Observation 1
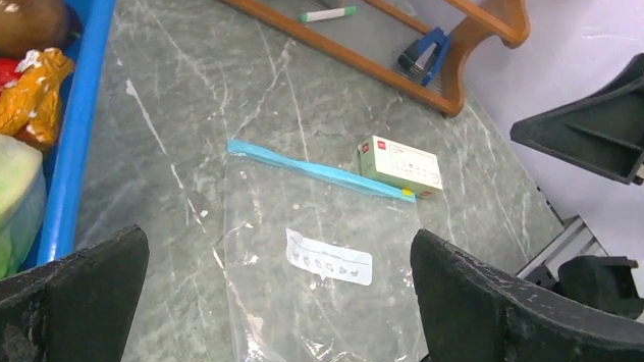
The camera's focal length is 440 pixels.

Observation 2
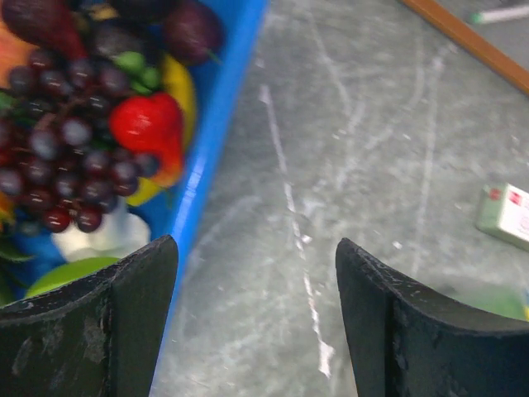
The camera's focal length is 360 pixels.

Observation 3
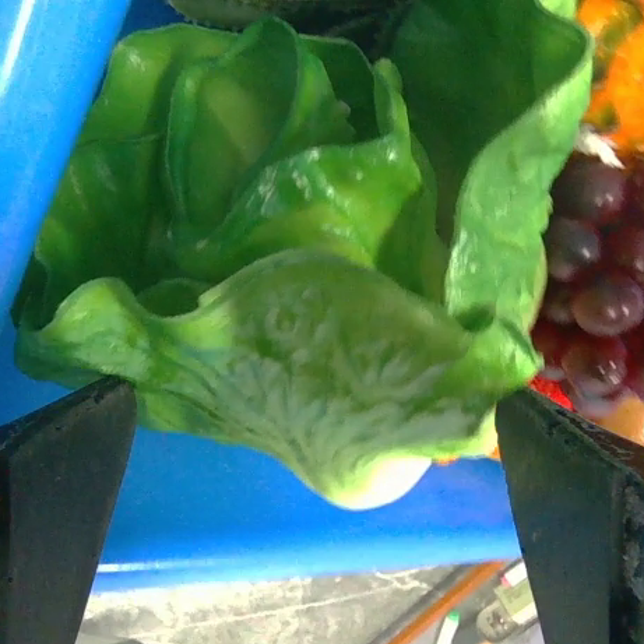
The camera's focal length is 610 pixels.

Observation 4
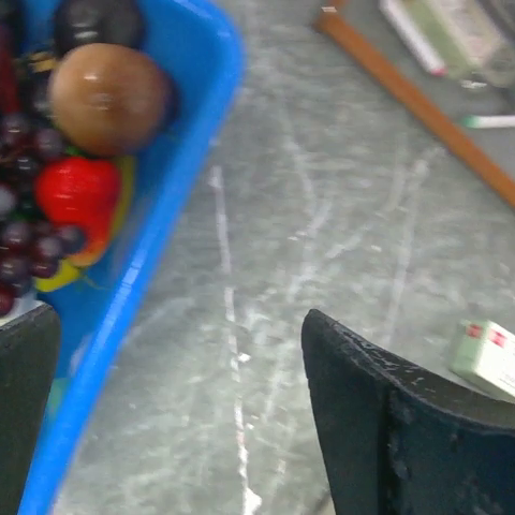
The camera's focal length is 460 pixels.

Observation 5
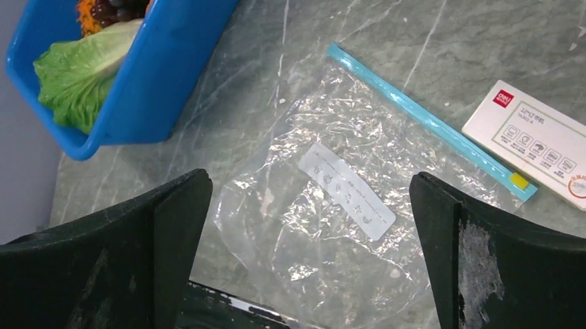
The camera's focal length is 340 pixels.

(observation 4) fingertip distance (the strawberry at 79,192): 18.3 cm
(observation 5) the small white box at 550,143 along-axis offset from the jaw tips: 9.2 cm
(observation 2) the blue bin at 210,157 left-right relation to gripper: Left
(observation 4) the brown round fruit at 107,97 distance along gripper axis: 17.9 cm
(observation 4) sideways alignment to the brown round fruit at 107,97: Left by 5.2 cm
